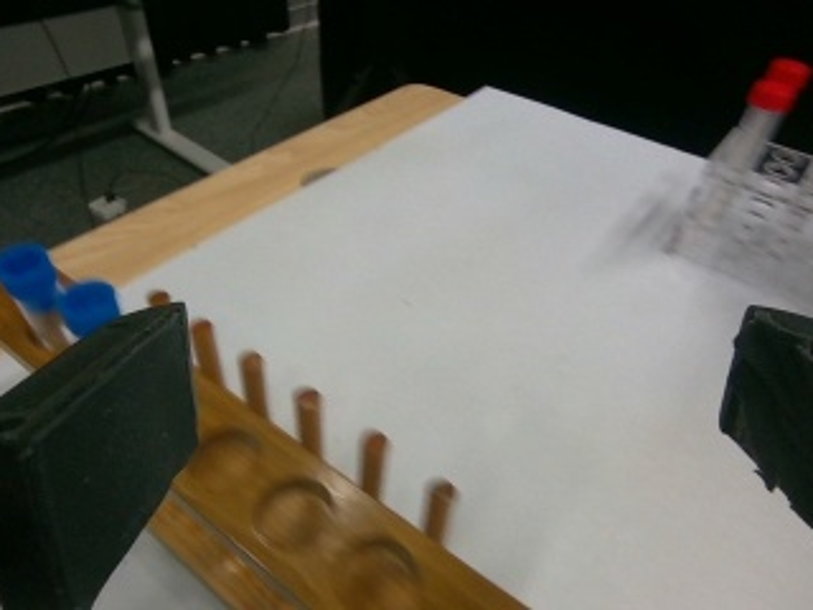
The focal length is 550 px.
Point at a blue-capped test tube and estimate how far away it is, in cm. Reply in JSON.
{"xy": [24, 268], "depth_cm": 17.6}
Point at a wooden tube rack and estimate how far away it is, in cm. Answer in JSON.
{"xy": [285, 532], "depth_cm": 15.5}
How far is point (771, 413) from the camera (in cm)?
7.8
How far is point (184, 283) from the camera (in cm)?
35.3
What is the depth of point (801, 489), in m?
0.074
